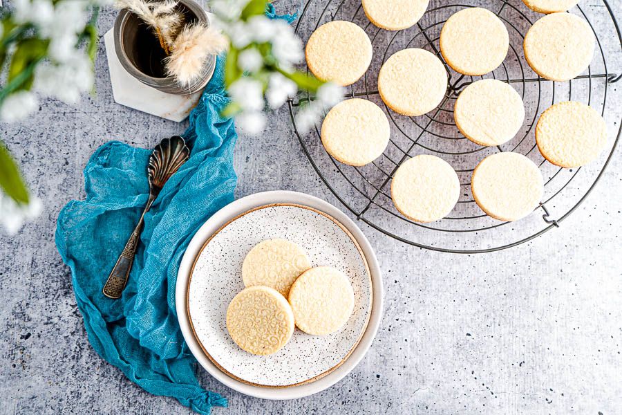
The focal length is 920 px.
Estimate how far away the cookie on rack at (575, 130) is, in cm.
87.3
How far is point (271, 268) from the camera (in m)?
0.870
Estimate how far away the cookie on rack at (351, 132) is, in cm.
86.9
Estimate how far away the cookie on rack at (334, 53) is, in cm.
87.1
